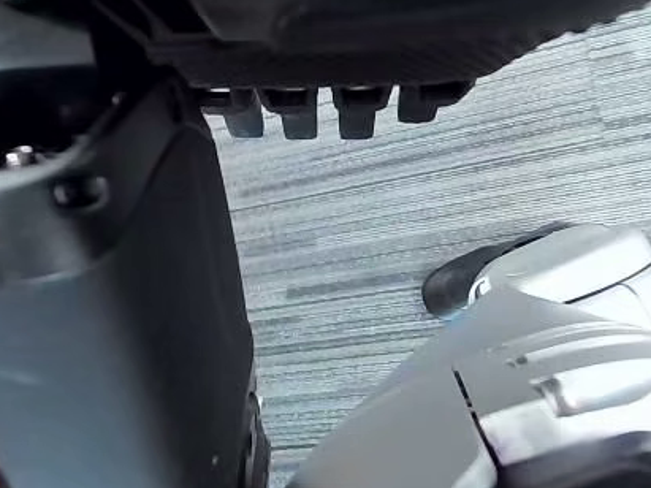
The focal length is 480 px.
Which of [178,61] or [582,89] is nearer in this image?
[178,61]

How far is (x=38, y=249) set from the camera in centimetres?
4.5

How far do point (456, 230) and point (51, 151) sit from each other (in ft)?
1.865

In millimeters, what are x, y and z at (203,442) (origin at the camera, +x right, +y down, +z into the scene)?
(-17, 27, 68)

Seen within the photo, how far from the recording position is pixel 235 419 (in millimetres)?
78

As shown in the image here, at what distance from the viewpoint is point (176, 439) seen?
0.063 meters

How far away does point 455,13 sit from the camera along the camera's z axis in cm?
5.0

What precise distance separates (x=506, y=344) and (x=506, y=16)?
7.9 cm

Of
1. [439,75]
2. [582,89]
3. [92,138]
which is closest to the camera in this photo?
[92,138]

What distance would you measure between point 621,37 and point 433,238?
317mm

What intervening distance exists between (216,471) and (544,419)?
5.5 cm

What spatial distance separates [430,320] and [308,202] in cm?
21.2

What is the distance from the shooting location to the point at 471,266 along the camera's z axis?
1.782ft

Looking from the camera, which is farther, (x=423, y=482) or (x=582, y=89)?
(x=582, y=89)

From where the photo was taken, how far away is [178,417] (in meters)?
0.062

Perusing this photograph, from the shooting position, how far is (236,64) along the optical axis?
0.213 ft

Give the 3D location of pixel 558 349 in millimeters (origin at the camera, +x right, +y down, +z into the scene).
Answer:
(47, 21, 101)

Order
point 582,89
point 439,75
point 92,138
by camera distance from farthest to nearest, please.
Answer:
point 582,89, point 439,75, point 92,138

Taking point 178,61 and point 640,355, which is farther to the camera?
point 640,355

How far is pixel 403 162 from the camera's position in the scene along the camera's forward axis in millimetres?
598

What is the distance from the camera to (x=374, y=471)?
3.50 inches

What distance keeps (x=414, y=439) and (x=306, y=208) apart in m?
0.543

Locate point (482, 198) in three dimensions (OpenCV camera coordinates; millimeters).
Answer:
(189, -55, 578)
